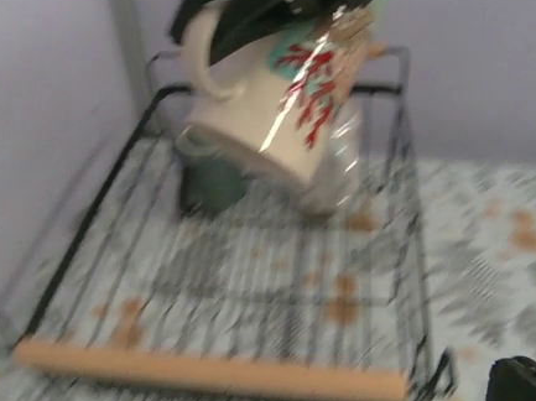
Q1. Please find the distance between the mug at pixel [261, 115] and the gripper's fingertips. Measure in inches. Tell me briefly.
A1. approx 9.3 inches

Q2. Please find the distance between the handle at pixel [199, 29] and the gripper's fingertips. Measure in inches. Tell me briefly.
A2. approx 9.3 inches

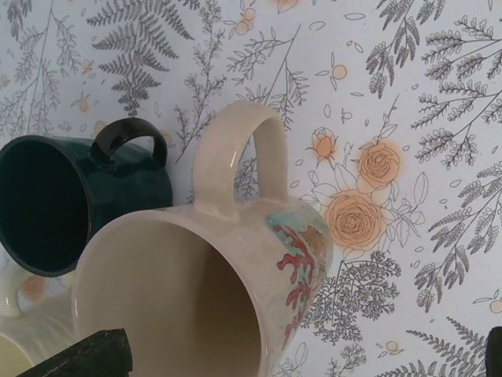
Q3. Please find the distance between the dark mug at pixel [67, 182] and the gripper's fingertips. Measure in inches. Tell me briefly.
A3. approx 10.2 inches

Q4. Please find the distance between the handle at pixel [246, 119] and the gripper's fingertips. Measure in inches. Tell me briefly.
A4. approx 3.7 inches

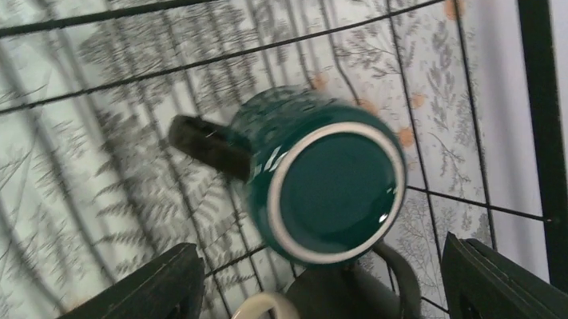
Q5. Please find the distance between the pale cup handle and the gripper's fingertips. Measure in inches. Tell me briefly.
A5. approx 5.6 inches

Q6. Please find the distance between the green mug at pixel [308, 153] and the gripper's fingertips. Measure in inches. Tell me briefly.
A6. approx 2.5 inches

